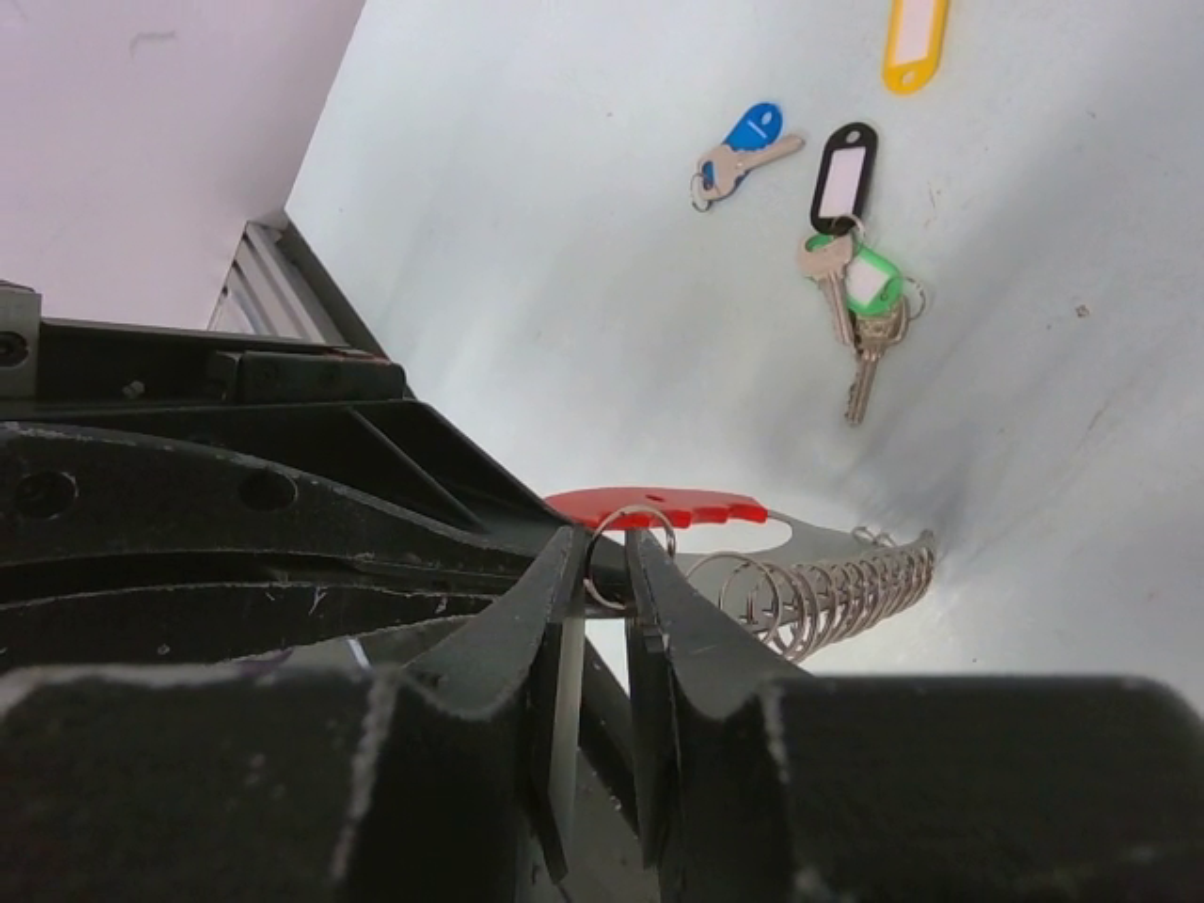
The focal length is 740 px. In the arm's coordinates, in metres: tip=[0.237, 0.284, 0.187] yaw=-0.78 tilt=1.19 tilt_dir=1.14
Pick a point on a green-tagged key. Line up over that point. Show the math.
Green-tagged key: at (871, 277)
Going straight down, the gripper lands at: (907, 556)
Error right in the picture ≈ -0.002 m
Error up in the picture ≈ 0.109 m
Picture right, in the arm's axes = (cos(yaw), sin(yaw)) = (cos(-0.78), sin(-0.78)) = (0.711, -0.703)
Picture up, in the arm's axes = (-sin(yaw), cos(yaw)) = (0.703, 0.711)
Move = error right × picture right + error up × picture up = -0.002 × (0.711, -0.703) + 0.109 × (0.703, 0.711) = (0.075, 0.079) m
Goal = tip + move = (0.237, 0.284) + (0.075, 0.079) = (0.312, 0.363) m
Length of the move = √(0.075² + 0.079²) = 0.109 m
Already lined up (within 0.02 m)? 0.109 ≥ 0.02, so no
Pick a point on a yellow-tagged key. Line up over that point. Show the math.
Yellow-tagged key: at (909, 57)
Going straight down, the gripper lands at: (907, 556)
Error right in the picture ≈ 0.021 m
Error up in the picture ≈ 0.194 m
Picture right, in the arm's axes = (cos(yaw), sin(yaw)) = (cos(-0.78), sin(-0.78)) = (0.711, -0.703)
Picture up, in the arm's axes = (-sin(yaw), cos(yaw)) = (0.703, 0.711)
Move = error right × picture right + error up × picture up = 0.021 × (0.711, -0.703) + 0.194 × (0.703, 0.711) = (0.151, 0.123) m
Goal = tip + move = (0.237, 0.284) + (0.151, 0.123) = (0.388, 0.407) m
Length of the move = √(0.151² + 0.123²) = 0.195 m
Already lined up (within 0.02 m)? 0.195 ≥ 0.02, so no
